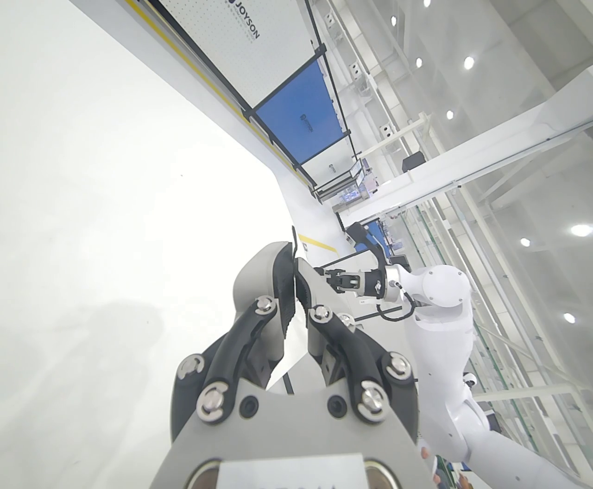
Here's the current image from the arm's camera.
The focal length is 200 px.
Is pixel column 407, row 232 or pixel column 54, row 187 the nearer one? pixel column 54, row 187
Depth estimate for pixel column 486, row 106, please. 271cm
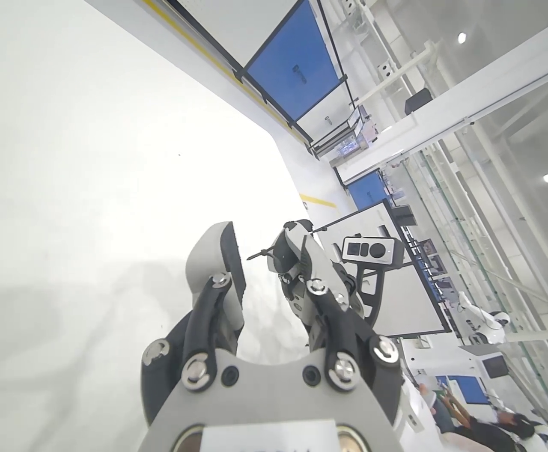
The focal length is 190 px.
Is pixel column 320, row 217 or pixel column 237, row 44 the nearer one? pixel column 237, row 44
Depth estimate for pixel column 114, row 330, please. 15cm
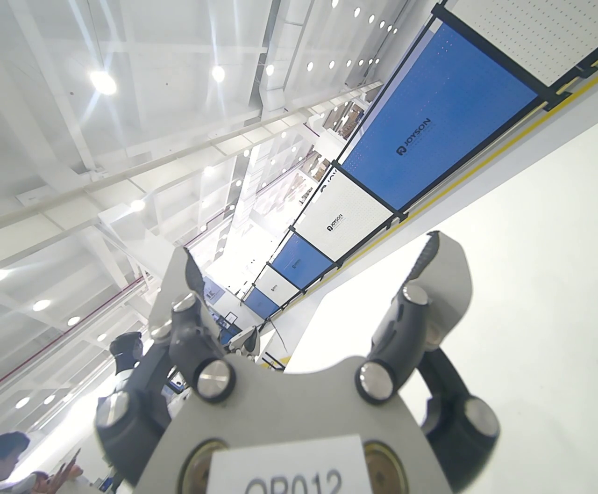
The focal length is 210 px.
Is pixel column 551, row 186 or pixel column 301, row 414 the nearer one? pixel column 301, row 414
Depth estimate for pixel column 346, row 216, please. 264cm
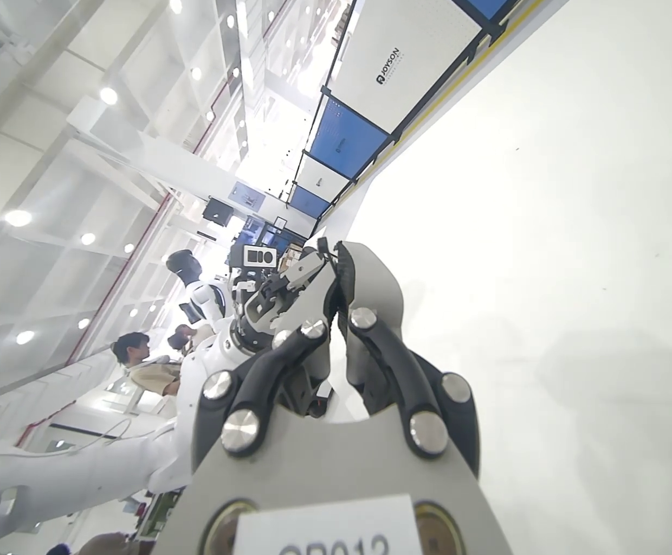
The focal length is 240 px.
Is pixel column 149, row 133 or pixel column 234, row 154 the nearer one? pixel column 149, row 133
Depth estimate for pixel column 264, row 206, please. 430cm
